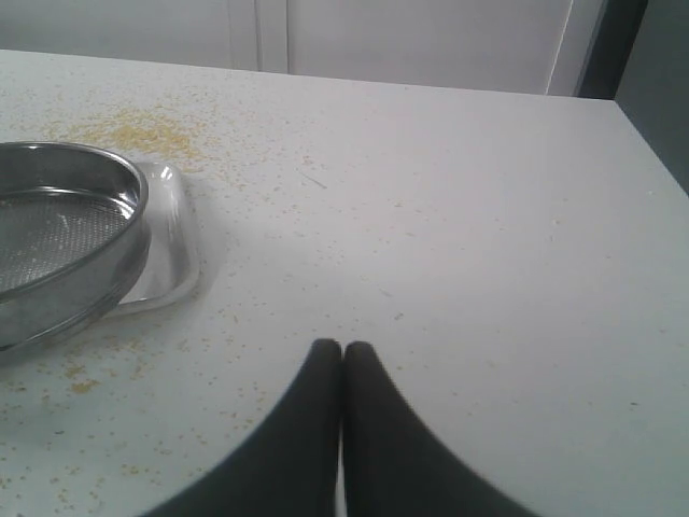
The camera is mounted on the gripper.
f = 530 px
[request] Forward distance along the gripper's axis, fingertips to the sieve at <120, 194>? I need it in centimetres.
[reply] 29.3 centimetres
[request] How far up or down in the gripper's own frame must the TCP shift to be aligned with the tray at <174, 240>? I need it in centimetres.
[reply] 7.4 centimetres down
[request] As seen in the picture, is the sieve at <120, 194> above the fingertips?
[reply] yes
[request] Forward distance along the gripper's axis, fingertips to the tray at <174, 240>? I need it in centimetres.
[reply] 28.2 centimetres
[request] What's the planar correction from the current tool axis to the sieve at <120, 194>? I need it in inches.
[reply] 6.5 inches to the left; 1.6 inches down
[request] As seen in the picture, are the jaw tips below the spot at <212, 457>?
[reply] no
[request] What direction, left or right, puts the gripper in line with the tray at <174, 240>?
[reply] left
